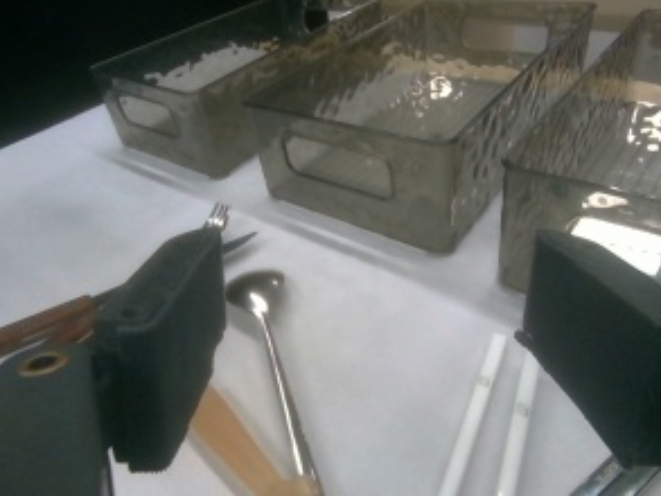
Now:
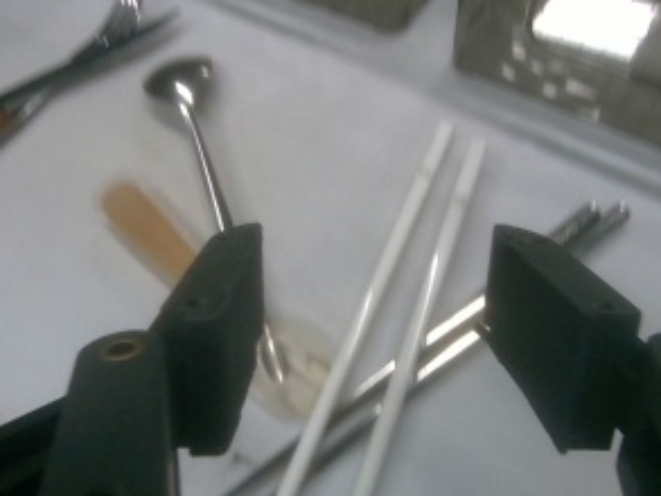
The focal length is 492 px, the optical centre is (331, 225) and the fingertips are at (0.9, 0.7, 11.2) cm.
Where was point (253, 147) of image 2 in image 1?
[320, 352]
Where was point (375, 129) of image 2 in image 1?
[432, 338]
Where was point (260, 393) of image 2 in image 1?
out of view
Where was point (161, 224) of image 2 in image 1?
[233, 422]
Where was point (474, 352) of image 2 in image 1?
out of view
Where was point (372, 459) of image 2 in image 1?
out of view
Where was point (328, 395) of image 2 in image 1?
out of view
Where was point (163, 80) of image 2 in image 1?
[240, 289]
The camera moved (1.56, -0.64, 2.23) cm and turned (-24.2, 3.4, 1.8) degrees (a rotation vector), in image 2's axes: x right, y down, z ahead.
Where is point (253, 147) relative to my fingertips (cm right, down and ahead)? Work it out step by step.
Match in image 1: (320, 352)
Lens distortion: small
With the camera's turn undone = (320, 352) rotated by (24.2, -3.4, -1.8) degrees = (291, 141)
Shift in x = 291 − 253 = 38 px
Pixels from centre = 291 − 331 = -40 px
Depth = (focal length × move right − pixels from centre × move ahead) ÷ shift = (492 × 1.56 − (-40) × 2.23) ÷ 38 = (767.52 − (-89.2)) ÷ 38 = 856.72 ÷ 38 = 22.5 cm
Right of the camera = (x − centre x) × depth ÷ focal length = (253 − 331) × 22.5 ÷ 492 = -3.6 cm
Down from the camera = (y − centre y) × depth ÷ focal length = (147 − 225) × 22.5 ÷ 492 = -3.6 cm
Offset = (right, down, depth) − fingertips = (-3.6, -3.6, 22.5) − (0.9, 0.7, 11.2) = (-4.5, -4.3, 11.3) cm
Between the fingers? no
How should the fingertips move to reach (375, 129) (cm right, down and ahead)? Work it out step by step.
Match in image 1: (432, 338)
Lens distortion: small
With the camera's turn undone = (432, 338) rotated by (24.2, -3.4, -1.8) degrees = (401, 124)
Shift in x = 401 − 375 = 26 px
Pixels from centre = 401 − 331 = 70 px
Depth = (focal length × move right − pixels from centre × move ahead) ÷ shift = (492 × 1.56 − 70 × 2.23) ÷ 26 = (767.52 − 156.1) ÷ 26 = 611.42 ÷ 26 = 23.5 cm
Right of the camera = (x − centre x) × depth ÷ focal length = (375 − 331) × 23.5 ÷ 492 = 2.1 cm
Down from the camera = (y − centre y) × depth ÷ focal length = (129 − 225) × 23.5 ÷ 492 = -4.6 cm
Offset = (right, down, depth) − fingertips = (2.1, -4.6, 23.5) − (0.9, 0.7, 11.2) = (1.2, -5.3, 12.3) cm
Between the fingers? no
